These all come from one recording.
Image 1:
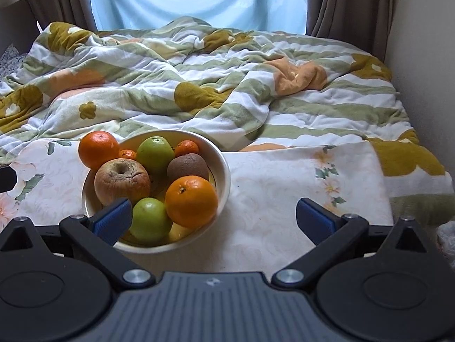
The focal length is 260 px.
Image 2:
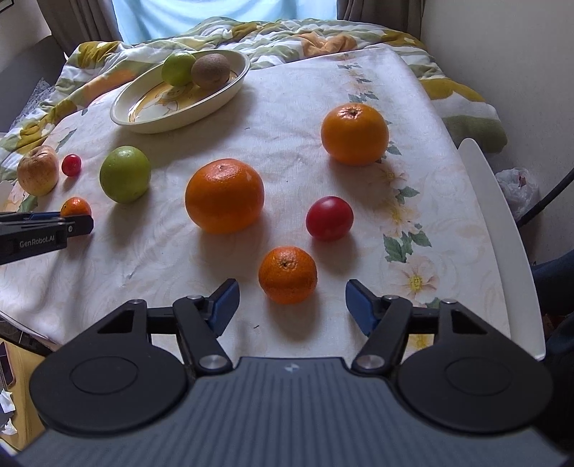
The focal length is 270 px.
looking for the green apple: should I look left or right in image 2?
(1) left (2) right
1
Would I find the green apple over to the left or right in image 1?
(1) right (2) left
2
